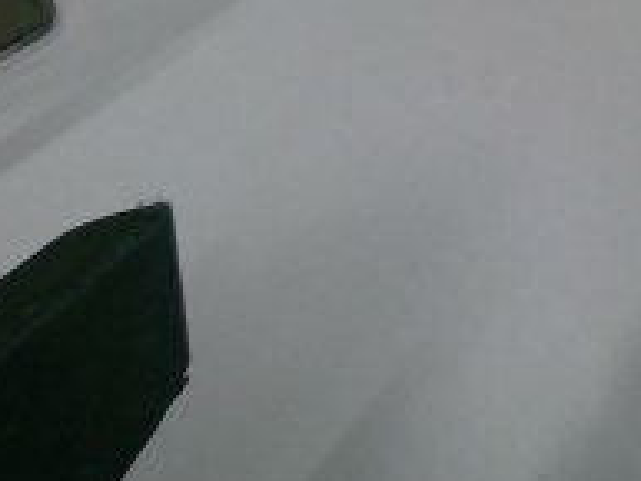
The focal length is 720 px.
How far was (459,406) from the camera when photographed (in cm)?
14.1

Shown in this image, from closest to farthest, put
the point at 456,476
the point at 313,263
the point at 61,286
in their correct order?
the point at 61,286, the point at 456,476, the point at 313,263

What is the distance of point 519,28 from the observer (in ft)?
0.67

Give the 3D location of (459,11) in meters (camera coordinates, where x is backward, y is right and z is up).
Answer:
(-0.209, 0.042, 0.069)

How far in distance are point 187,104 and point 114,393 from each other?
0.12 metres

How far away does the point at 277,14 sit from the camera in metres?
0.21

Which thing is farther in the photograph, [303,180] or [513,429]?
[303,180]

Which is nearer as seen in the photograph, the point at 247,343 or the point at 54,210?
the point at 247,343

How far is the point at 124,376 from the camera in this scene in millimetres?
79

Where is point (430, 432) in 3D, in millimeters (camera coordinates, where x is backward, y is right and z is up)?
(-138, 21, -36)

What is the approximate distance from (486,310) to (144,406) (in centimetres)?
8.8

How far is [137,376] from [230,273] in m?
0.08

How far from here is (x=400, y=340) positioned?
14.9 centimetres

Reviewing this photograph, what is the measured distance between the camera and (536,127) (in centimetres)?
18.1

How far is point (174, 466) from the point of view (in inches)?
5.45

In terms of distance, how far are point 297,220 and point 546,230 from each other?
57 mm

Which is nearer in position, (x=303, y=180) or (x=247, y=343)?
(x=247, y=343)

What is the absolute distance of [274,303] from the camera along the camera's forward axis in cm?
15.6

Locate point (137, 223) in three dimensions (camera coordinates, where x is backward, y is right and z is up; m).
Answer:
(-0.083, -0.019, 0.002)

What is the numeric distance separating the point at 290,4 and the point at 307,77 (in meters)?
0.03

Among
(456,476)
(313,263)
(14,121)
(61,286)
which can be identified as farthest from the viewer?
(14,121)

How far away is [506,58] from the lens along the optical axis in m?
0.20
